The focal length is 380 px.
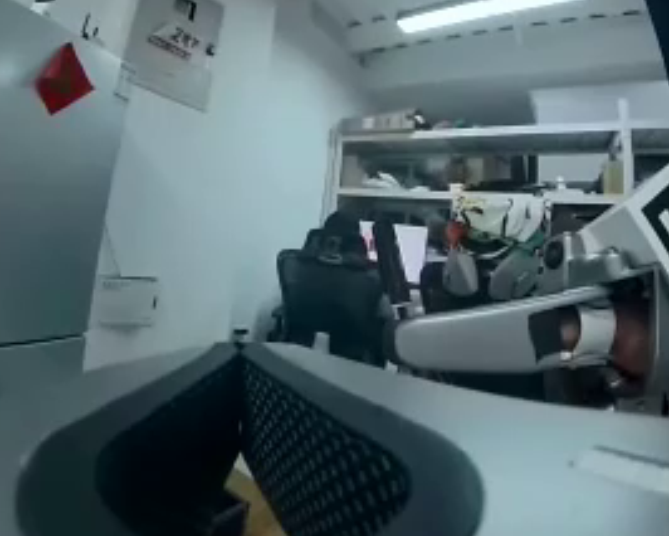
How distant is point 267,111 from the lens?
2.290 m

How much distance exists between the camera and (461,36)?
3086mm

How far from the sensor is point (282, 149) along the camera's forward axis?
2.506 meters

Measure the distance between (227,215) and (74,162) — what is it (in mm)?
1061

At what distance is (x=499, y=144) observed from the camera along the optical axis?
2813 millimetres

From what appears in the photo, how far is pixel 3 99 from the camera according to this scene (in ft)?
1.902

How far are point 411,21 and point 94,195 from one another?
222.2 centimetres

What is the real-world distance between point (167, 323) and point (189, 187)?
638 mm

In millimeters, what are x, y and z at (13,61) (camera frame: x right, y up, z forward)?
(-718, 438, 571)

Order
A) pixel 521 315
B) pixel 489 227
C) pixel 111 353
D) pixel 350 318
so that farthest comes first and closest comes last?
pixel 350 318 → pixel 111 353 → pixel 489 227 → pixel 521 315

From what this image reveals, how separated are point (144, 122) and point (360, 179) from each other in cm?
197.6

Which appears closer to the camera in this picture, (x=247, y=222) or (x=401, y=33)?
(x=247, y=222)

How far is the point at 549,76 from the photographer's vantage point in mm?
2910

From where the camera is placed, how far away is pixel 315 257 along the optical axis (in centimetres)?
182.0

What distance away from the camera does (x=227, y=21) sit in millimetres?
1590

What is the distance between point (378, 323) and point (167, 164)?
3.812ft

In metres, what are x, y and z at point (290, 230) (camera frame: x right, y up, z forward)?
(-0.309, 0.264, 2.725)

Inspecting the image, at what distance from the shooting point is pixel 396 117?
2.704m

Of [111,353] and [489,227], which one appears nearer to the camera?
[489,227]

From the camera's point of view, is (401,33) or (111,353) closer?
(111,353)

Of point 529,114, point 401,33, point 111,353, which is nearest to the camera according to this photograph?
point 111,353

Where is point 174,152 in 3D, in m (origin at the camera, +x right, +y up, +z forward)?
(-0.690, 0.490, 1.495)

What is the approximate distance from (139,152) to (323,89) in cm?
194.1
